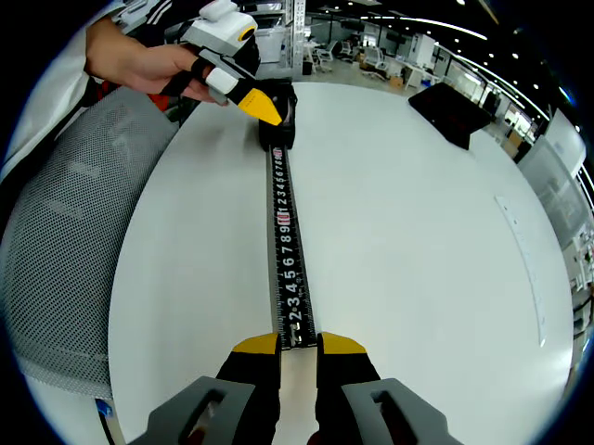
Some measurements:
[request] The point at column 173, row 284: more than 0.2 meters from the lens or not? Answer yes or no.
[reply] no
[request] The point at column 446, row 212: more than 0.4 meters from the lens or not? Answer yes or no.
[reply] no
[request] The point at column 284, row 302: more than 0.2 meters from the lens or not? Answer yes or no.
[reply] no
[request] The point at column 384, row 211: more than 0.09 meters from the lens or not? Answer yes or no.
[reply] yes
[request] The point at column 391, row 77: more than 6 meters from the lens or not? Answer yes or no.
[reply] no
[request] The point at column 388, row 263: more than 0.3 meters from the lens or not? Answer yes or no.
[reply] no
